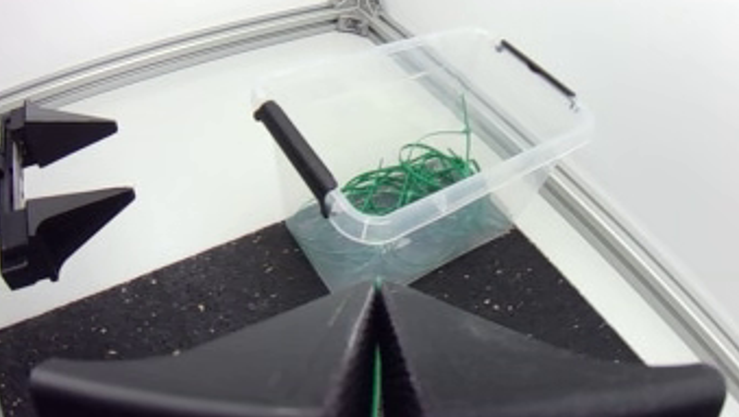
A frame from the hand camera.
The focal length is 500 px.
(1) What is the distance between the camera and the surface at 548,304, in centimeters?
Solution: 50.9cm
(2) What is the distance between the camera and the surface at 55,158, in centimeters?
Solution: 33.3cm
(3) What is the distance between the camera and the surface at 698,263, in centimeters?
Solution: 50.3cm
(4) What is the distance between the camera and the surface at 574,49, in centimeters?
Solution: 55.3cm
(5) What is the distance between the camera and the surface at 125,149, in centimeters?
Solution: 58.6cm
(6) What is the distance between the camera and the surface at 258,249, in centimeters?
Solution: 50.9cm
